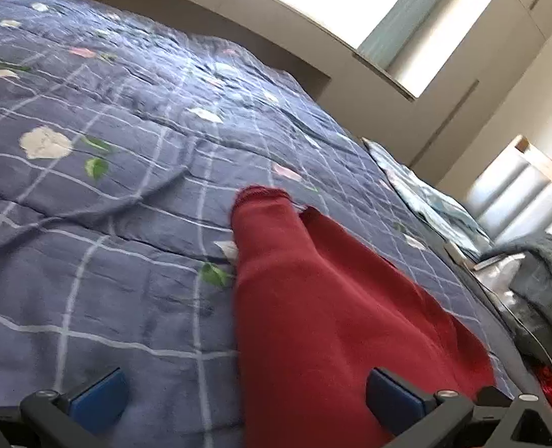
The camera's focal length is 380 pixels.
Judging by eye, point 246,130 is 0.522m from the camera.
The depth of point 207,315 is 0.203m.
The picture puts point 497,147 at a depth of 1.984m.
